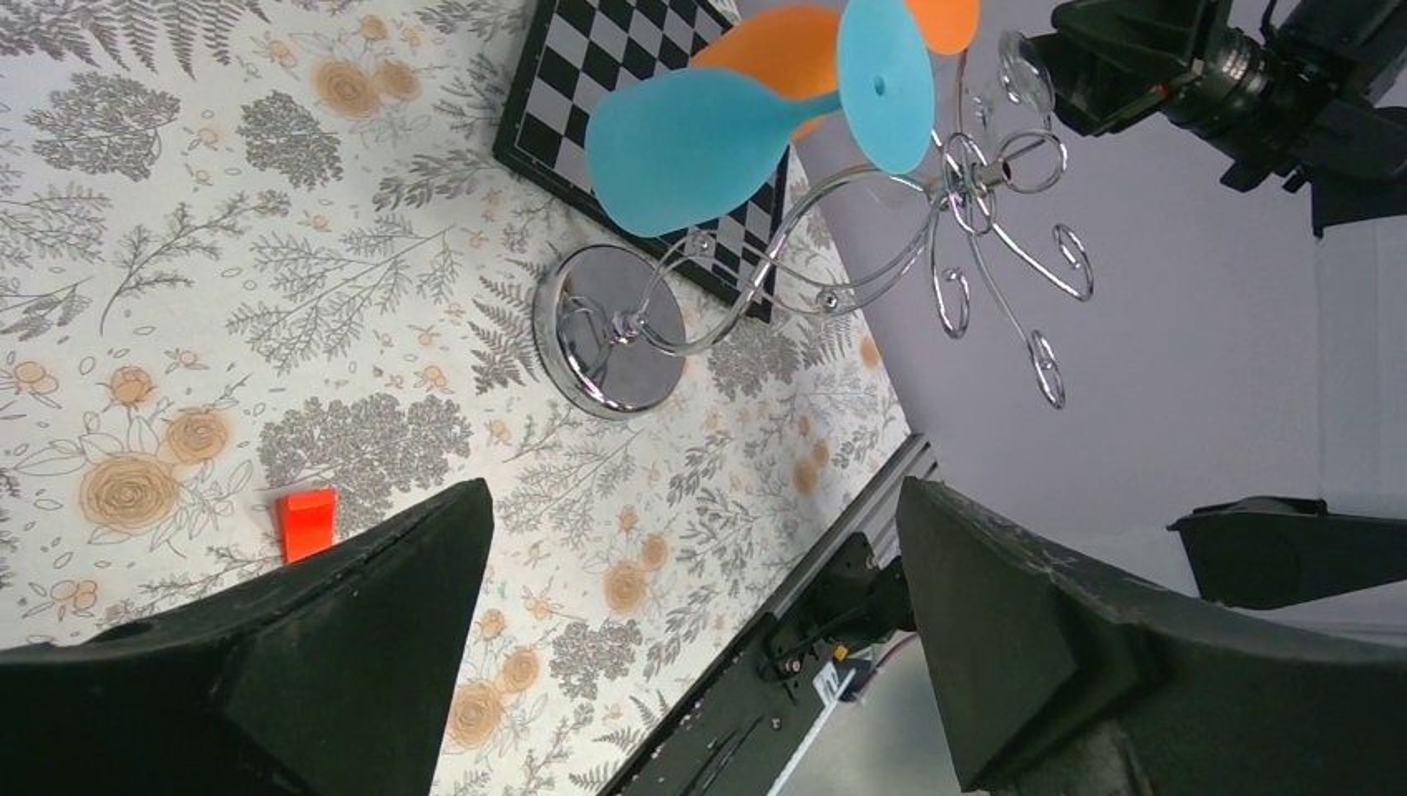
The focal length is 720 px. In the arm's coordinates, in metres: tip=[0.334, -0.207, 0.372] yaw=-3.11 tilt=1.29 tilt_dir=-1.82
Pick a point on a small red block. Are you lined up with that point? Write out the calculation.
Small red block: at (306, 509)
Spot straight below the gripper: (260, 574)
Error right in the image ≈ 0.012 m
Error up in the image ≈ 0.035 m
Image right, in the arm's axes = (cos(yaw), sin(yaw)) = (cos(-3.11), sin(-3.11)) = (-1.000, -0.032)
Image up, in the arm's axes = (-sin(yaw), cos(yaw)) = (0.032, -1.000)
Move = error right × image right + error up × image up = 0.012 × (-1.000, -0.032) + 0.035 × (0.032, -1.000) = (-0.011, -0.035) m
Goal = tip + move = (0.334, -0.207) + (-0.011, -0.035) = (0.323, -0.242) m
Length of the move = √((-0.011)² + (-0.035)²) = 0.037 m
Lined up (within 0.02 m)? 0.037 ≥ 0.02, so no
